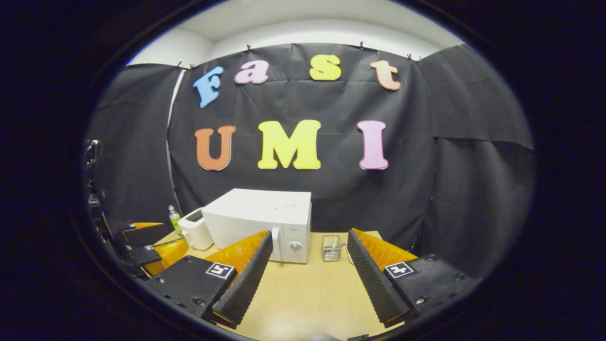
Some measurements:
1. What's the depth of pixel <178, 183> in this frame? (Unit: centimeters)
Roughly 76.5 centimeters.
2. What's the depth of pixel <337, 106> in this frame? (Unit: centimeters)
The depth is 72.9 centimeters.
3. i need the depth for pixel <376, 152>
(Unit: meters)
0.746 meters, roughly.
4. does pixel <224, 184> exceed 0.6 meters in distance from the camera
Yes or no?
Yes
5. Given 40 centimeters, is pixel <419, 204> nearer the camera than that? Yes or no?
No
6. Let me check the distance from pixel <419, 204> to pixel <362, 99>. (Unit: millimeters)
Straight line: 811 millimeters.
